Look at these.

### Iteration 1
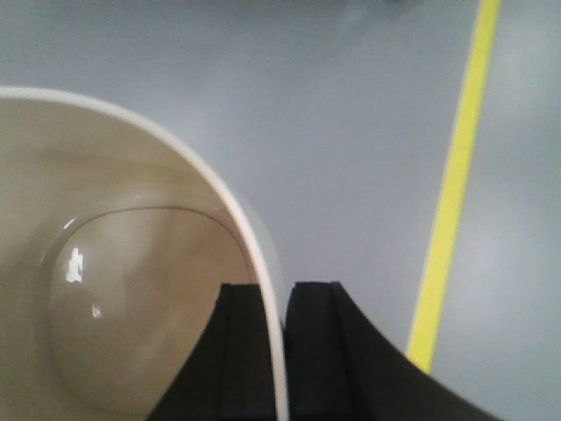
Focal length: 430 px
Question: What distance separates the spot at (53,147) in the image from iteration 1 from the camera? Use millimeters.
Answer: 151 millimeters.

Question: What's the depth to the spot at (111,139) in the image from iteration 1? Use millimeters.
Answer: 145 millimeters.


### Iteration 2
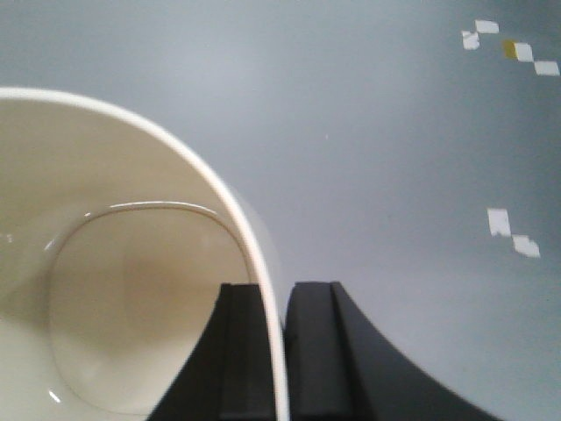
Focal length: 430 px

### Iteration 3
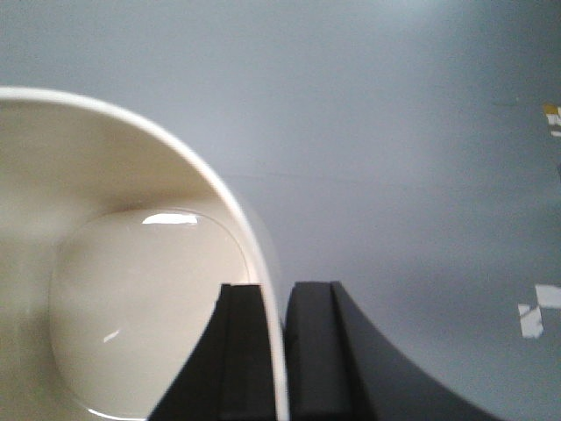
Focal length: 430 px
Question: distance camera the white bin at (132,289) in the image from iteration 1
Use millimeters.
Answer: 199 millimeters.

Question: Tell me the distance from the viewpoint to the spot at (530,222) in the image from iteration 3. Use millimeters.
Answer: 1093 millimeters.


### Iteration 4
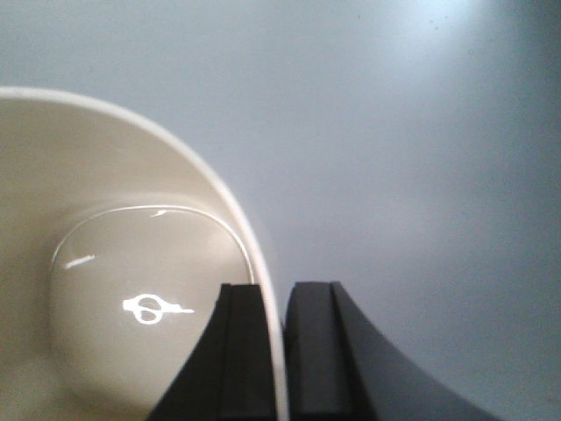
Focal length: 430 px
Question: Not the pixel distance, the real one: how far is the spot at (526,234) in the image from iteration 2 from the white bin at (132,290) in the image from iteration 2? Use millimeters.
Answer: 1116 millimeters.

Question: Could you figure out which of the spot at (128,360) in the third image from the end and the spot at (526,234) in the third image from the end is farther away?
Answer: The spot at (526,234) in the third image from the end.

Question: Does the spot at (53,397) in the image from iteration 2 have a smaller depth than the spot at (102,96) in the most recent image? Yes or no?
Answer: Yes.

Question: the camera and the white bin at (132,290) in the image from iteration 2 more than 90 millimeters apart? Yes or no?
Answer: Yes.

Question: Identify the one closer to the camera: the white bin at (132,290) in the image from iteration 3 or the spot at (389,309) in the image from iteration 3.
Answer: The white bin at (132,290) in the image from iteration 3.

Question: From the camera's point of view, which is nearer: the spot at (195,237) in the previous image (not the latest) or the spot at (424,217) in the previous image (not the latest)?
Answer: The spot at (195,237) in the previous image (not the latest).

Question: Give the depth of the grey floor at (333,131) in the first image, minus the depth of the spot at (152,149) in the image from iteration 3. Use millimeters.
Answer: 1168 millimeters.

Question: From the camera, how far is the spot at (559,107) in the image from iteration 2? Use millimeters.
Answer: 1220 millimeters.

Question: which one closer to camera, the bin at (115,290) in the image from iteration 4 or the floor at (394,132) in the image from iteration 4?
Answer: The bin.

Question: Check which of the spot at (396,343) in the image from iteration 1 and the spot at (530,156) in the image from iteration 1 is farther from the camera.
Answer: The spot at (530,156) in the image from iteration 1.

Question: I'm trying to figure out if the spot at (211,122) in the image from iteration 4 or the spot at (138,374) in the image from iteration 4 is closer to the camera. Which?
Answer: The spot at (138,374) in the image from iteration 4.

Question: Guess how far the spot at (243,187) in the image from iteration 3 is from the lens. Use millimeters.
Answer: 1220 millimeters.

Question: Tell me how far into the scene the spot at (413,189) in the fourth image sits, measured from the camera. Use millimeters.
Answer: 1146 millimeters.

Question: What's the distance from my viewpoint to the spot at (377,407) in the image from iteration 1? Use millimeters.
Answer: 68 millimeters.

